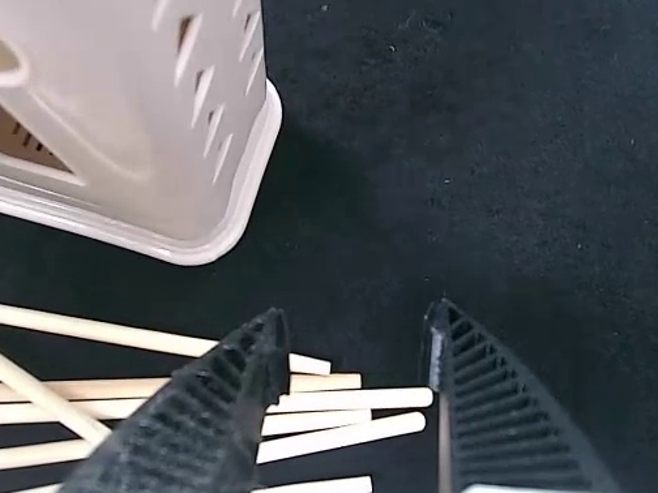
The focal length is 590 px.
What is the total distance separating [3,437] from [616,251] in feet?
0.661

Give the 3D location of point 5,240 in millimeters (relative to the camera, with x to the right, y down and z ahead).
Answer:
(-105, -2, 195)

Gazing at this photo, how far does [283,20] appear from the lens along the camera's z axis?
21.7 centimetres

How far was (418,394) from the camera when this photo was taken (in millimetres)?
181

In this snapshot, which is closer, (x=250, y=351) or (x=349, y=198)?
(x=250, y=351)

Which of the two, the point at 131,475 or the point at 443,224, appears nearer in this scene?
the point at 131,475

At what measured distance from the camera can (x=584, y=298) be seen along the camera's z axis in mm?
192

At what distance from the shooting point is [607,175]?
203 millimetres

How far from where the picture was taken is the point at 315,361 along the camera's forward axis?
182 millimetres

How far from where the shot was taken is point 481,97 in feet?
0.686

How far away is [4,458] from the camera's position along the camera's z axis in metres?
0.176

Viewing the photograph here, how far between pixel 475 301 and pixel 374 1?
0.379 feet

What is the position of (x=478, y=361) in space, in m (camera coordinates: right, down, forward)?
(0.029, 0.022, 0.115)

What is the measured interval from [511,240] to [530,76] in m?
0.061

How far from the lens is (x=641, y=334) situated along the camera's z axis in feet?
0.624

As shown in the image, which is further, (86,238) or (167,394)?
(86,238)

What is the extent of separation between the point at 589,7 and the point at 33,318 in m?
0.219
